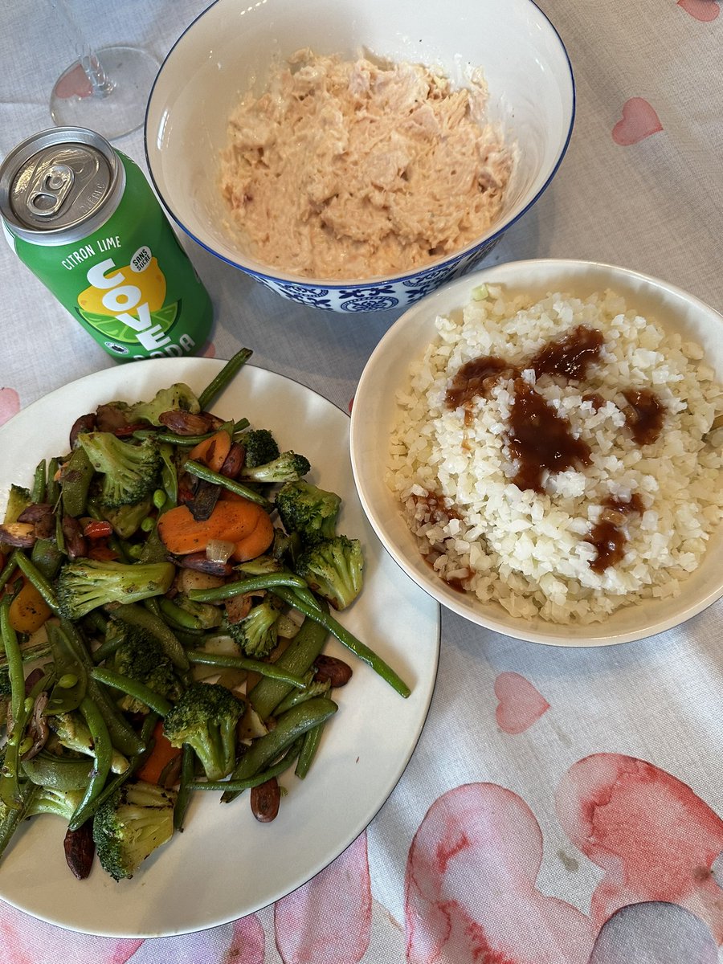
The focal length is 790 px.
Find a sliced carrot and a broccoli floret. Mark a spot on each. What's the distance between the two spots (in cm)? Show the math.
Sliced carrot: pixel (213, 526), depth ≈ 36.5 cm
Broccoli floret: pixel (109, 583), depth ≈ 35.4 cm
Offset across the image ≈ 5.1 cm
Depth offset = 36.5 - 35.4 = 1.1 cm
Distance = √(offset across the image² + depth offset²) = √(5.1² + 1.1²) = 5.2 cm
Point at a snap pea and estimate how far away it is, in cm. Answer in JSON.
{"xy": [102, 698], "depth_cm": 35.1}
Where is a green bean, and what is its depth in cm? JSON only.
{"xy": [347, 640], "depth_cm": 35.5}
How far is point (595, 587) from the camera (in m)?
0.335
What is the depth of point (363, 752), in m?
0.347
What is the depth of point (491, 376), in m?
0.363
